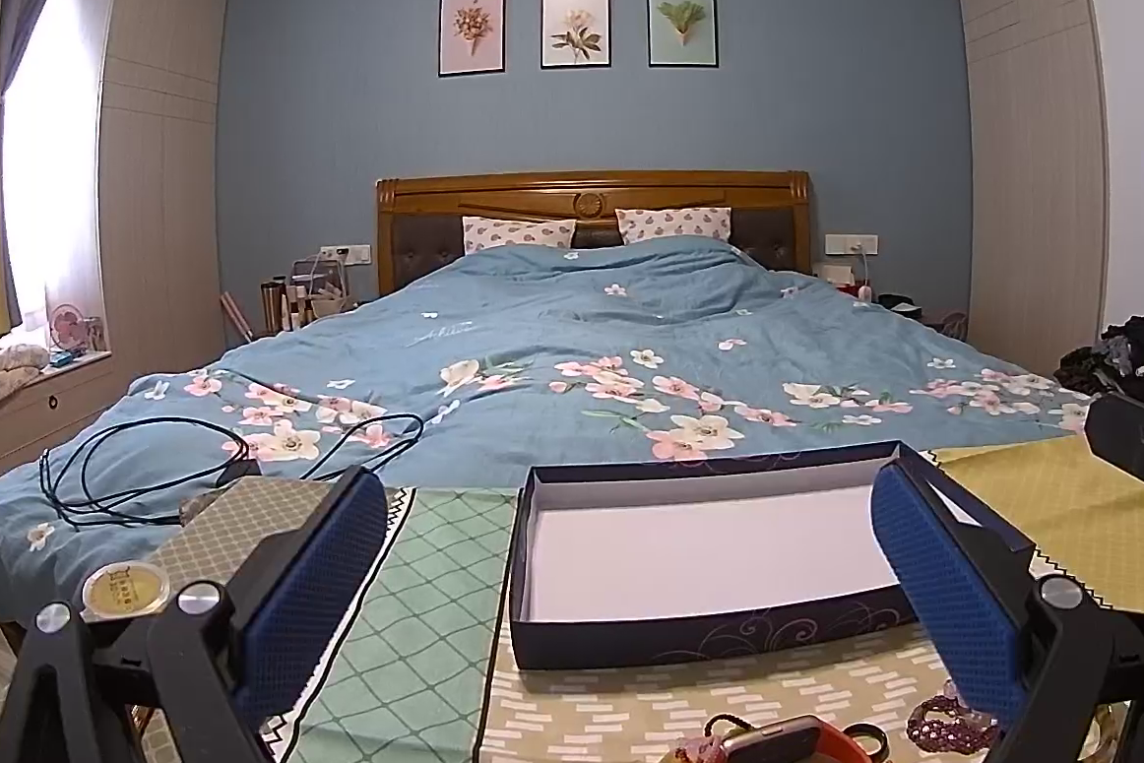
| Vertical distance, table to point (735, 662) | 0.0 centimeters |
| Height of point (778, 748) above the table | 1.6 centimeters |
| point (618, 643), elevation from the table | 1.7 centimeters |
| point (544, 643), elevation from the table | 1.8 centimeters |
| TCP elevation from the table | 16.4 centimeters |
